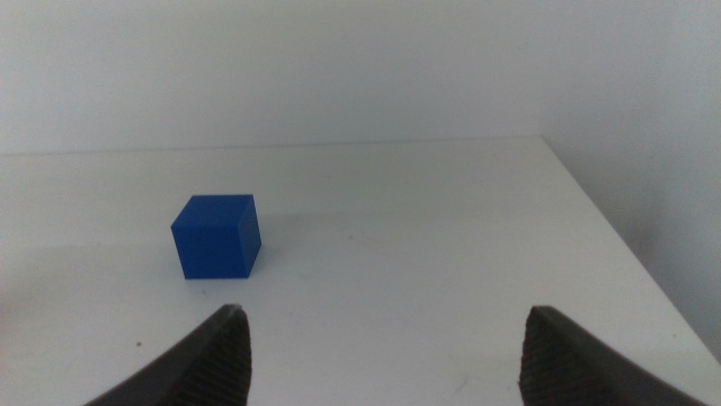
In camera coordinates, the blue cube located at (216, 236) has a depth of 39.1 cm.
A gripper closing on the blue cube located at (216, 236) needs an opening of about 7.1 cm.
